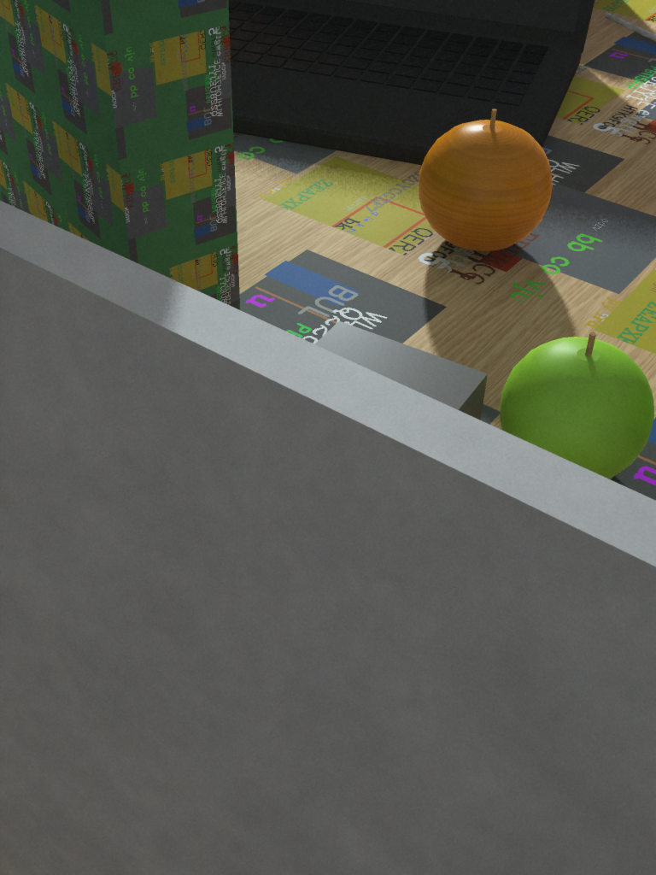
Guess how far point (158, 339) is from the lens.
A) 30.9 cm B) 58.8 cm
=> A
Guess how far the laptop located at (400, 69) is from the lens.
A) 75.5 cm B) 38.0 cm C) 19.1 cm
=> A
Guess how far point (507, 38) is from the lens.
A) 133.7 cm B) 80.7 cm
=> B
